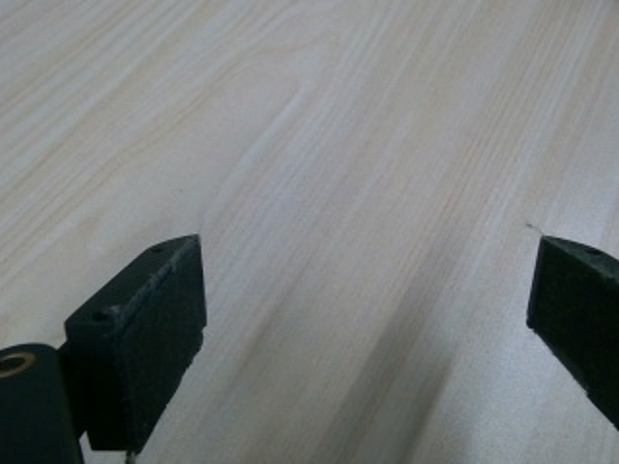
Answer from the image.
### Straight-line distance, the surface at 310,31 to the surface at 306,126?
4.9 cm

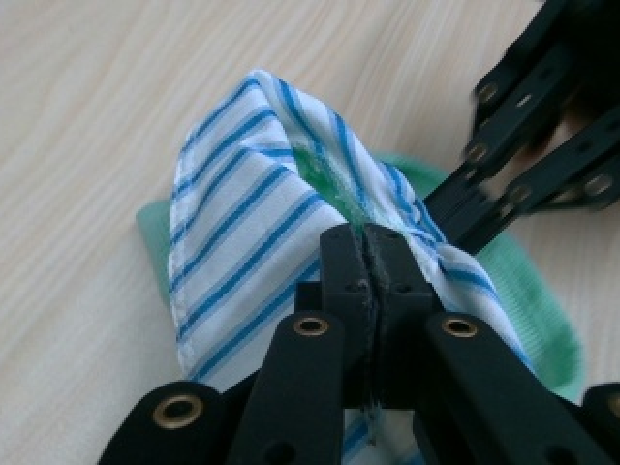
### Straight-line distance, the surface at 72,103 to the surface at 119,30?
6.1 cm

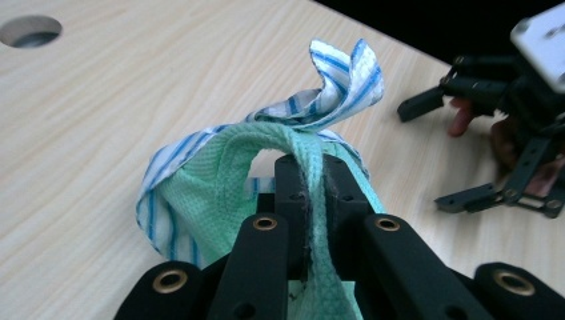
### Straight-line distance, the surface at 195,88 to the surface at 485,84?
24.4 cm

